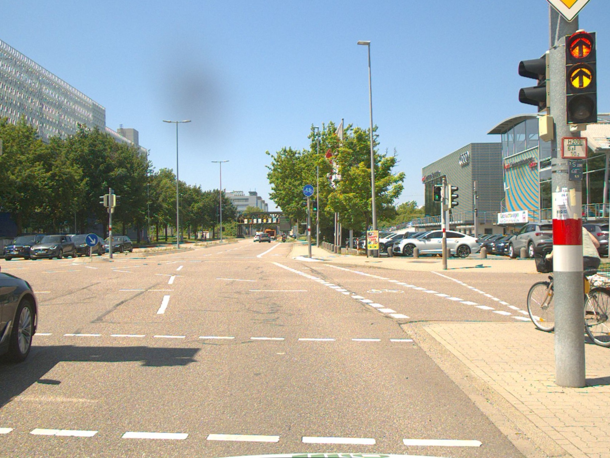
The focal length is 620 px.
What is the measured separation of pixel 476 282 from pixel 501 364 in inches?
401

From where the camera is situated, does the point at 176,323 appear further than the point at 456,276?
No

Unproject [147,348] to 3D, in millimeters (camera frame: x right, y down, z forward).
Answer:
(-1964, 1414, 7689)

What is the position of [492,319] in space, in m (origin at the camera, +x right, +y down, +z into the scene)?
(3.10, 1.42, 10.15)

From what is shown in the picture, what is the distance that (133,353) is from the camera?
7.42 m

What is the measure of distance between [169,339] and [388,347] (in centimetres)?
294

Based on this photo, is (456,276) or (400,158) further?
(400,158)

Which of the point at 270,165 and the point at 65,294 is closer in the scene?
the point at 65,294

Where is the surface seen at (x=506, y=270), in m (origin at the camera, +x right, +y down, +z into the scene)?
(7.14, 1.40, 21.85)

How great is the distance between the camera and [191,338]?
27.8ft

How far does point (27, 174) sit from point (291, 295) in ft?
152

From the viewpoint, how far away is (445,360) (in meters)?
7.11

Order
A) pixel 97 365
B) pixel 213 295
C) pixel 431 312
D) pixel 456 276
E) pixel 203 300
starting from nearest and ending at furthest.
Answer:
pixel 97 365, pixel 431 312, pixel 203 300, pixel 213 295, pixel 456 276

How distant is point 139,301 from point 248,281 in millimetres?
5345

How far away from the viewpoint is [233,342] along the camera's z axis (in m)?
8.09

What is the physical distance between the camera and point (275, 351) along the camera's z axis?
24.9 feet

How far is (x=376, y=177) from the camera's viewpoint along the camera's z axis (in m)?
34.5

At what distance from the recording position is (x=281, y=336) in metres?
8.61

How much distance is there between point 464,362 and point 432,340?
132 centimetres

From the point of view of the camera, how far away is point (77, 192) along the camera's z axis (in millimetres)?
68500

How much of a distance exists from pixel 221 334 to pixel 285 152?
188 ft

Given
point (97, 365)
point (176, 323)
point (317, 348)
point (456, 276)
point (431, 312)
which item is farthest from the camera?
point (456, 276)

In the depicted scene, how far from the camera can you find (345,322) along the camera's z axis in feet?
32.6
